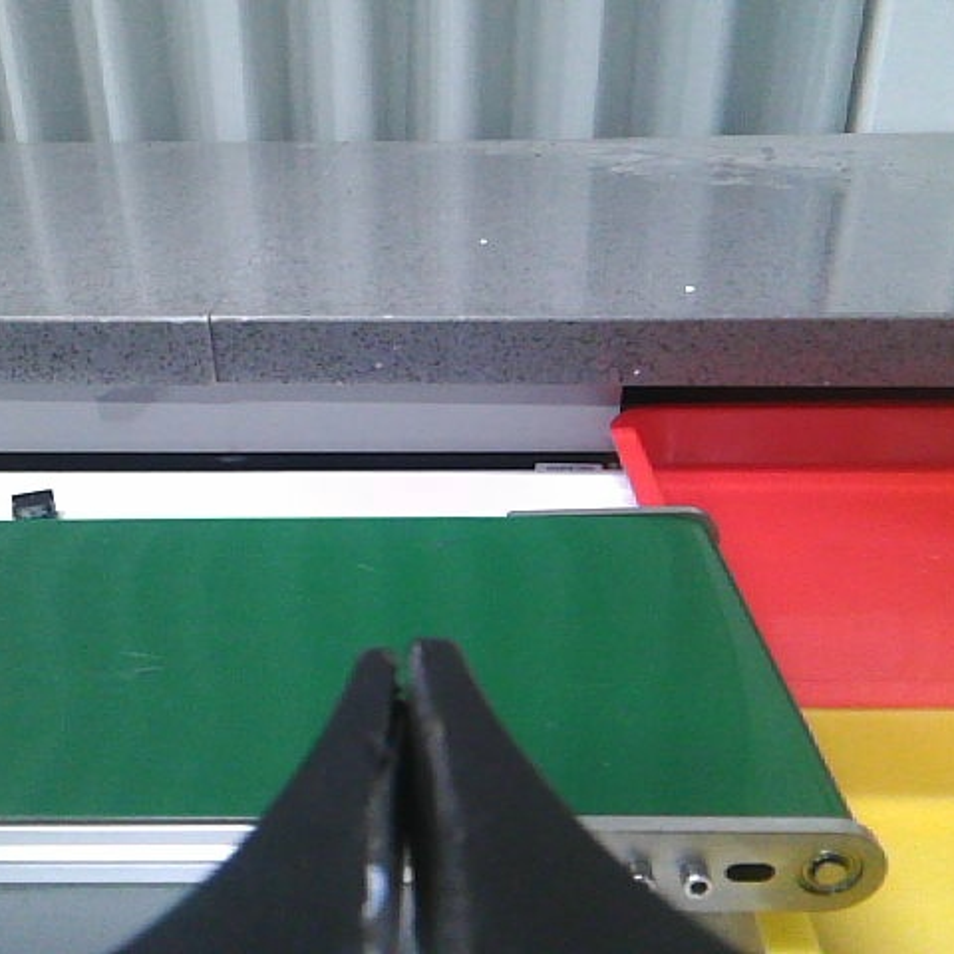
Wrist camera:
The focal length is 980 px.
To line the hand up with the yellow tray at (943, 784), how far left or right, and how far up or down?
right 179 millimetres and down 150 millimetres
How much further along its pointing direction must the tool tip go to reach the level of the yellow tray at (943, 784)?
176 millimetres
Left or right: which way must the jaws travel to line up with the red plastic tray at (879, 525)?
right
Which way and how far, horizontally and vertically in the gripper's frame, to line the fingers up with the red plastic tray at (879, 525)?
right 233 millimetres and down 134 millimetres
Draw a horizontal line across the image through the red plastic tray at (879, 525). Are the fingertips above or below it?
below
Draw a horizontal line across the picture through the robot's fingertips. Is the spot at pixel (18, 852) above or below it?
below
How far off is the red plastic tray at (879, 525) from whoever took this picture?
490 millimetres
